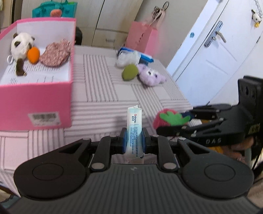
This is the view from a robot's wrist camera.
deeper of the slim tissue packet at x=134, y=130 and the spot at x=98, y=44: spot at x=98, y=44
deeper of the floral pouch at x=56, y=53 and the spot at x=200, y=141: floral pouch at x=56, y=53
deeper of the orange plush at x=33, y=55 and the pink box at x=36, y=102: orange plush
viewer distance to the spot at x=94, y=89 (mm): 281
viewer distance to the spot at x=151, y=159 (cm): 22
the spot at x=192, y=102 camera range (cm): 123
